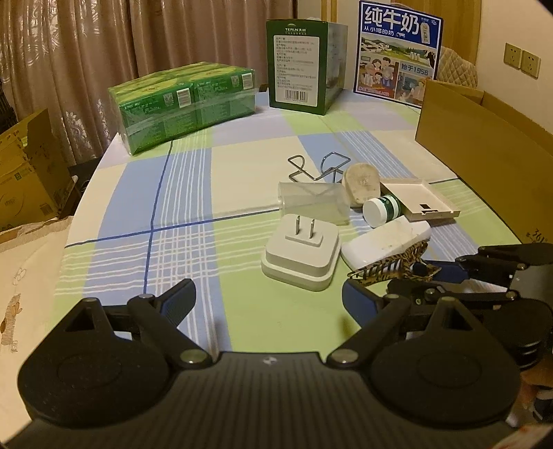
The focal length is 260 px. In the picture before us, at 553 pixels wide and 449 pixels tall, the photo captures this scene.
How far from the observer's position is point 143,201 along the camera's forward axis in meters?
0.309

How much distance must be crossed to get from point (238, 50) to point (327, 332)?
1.437 m

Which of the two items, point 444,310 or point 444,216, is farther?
point 444,216

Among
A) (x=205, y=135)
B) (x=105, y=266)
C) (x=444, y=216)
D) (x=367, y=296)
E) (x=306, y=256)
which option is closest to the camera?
(x=367, y=296)

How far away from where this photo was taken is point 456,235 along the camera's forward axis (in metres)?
0.254

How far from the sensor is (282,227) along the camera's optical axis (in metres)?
0.234

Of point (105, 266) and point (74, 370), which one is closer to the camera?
point (74, 370)

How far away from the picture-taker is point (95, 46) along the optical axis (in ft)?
2.983

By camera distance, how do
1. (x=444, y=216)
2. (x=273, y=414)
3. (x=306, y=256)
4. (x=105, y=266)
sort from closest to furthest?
(x=273, y=414) → (x=306, y=256) → (x=105, y=266) → (x=444, y=216)

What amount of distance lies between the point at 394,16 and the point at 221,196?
0.633 meters

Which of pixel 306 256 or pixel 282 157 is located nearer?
pixel 306 256

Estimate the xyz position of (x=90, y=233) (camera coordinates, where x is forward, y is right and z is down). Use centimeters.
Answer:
(26.7, -22.4, 1.8)

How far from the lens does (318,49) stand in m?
0.411

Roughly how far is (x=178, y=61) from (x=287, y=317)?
1.412 metres

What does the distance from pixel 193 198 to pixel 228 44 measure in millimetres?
1254

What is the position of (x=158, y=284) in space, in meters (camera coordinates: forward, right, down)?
(0.219, -0.103, 0.061)

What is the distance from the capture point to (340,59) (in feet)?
1.781

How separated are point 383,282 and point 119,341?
0.214 meters

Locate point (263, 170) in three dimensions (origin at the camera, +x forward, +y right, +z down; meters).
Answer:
(0.352, -0.008, -0.068)

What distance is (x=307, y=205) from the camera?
0.263 metres

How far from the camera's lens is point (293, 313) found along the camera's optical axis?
199mm

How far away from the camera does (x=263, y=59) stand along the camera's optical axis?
4.096ft

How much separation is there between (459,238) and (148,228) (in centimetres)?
36.9
